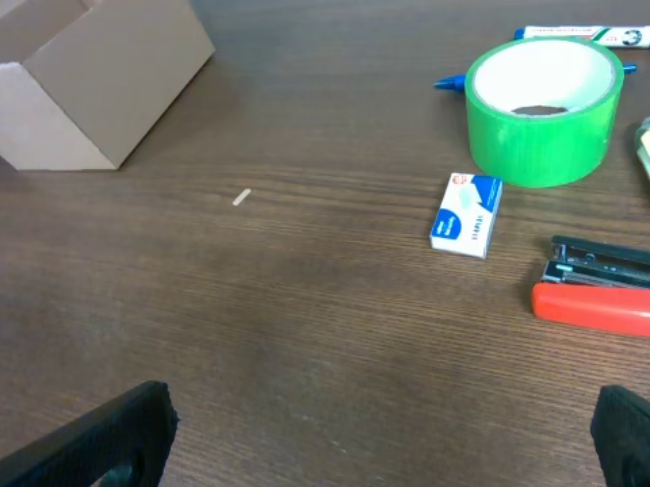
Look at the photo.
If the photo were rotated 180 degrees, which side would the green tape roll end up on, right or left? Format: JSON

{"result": "left"}

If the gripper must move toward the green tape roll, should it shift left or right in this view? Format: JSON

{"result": "right"}

